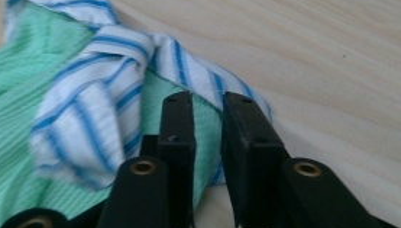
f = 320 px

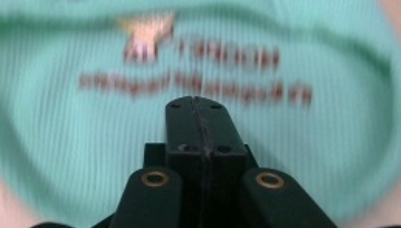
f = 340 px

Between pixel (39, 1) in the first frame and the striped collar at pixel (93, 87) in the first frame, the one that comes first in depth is the striped collar at pixel (93, 87) in the first frame.
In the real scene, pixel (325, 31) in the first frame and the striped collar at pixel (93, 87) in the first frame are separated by 12 cm, point to point.
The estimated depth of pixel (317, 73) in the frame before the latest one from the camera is 16 cm.
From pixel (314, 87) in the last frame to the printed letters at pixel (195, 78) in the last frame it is 5 cm.
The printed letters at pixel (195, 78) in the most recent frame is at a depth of 14 cm.
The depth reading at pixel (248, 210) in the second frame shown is 6 cm.
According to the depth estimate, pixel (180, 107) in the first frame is 9 cm from the camera.
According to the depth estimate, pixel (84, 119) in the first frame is 11 cm from the camera.
